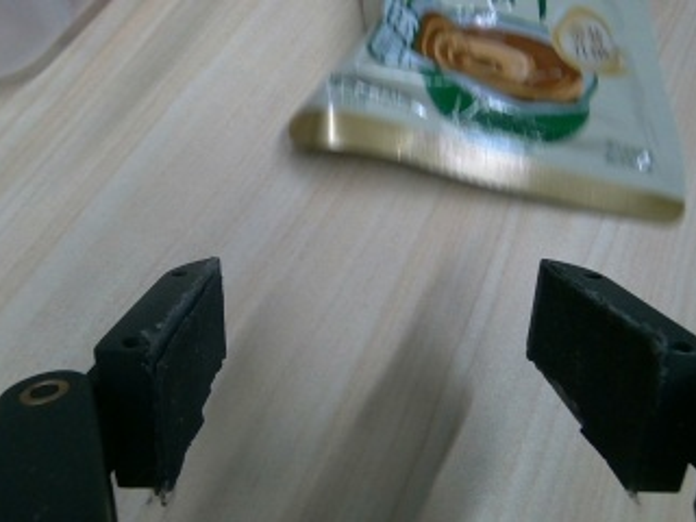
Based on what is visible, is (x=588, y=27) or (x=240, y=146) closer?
(x=240, y=146)

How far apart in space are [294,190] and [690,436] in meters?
0.103

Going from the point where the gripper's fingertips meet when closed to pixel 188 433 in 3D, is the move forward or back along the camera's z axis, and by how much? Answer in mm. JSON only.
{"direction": "back", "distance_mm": 39}

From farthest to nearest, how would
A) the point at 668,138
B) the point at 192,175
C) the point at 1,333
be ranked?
1. the point at 668,138
2. the point at 192,175
3. the point at 1,333

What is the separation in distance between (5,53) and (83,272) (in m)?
0.067

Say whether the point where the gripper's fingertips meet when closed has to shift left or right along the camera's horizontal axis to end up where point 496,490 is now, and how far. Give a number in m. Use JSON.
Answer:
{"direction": "right", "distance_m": 0.029}

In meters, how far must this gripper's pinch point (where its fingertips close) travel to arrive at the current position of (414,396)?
0.029

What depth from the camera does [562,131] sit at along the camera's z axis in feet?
0.490

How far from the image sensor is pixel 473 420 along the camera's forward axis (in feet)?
0.392

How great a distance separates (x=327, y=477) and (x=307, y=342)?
32 mm

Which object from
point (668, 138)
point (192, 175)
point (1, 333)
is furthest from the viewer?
point (668, 138)

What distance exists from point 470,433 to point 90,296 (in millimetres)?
101

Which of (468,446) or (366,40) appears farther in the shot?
(366,40)

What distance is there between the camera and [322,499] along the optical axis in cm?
10.8

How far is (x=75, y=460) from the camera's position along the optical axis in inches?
2.00

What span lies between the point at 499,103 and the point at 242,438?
0.120 meters

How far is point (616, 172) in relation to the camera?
152 millimetres

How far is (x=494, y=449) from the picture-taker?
118mm

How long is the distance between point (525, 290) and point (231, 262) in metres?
0.082

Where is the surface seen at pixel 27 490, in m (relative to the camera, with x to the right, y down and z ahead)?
(-0.032, 0.023, 0.047)

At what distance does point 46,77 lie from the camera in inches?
5.36

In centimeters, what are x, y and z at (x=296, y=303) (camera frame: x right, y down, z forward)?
(-1.4, 1.1, 12.4)

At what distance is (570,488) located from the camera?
11.7cm

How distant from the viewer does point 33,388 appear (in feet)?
0.206

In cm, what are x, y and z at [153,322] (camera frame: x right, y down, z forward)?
(-2.9, 0.9, 6.8)

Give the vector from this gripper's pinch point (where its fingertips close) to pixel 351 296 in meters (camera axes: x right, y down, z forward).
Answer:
(-0.006, 0.002, 0.013)

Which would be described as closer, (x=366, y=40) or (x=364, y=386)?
(x=364, y=386)
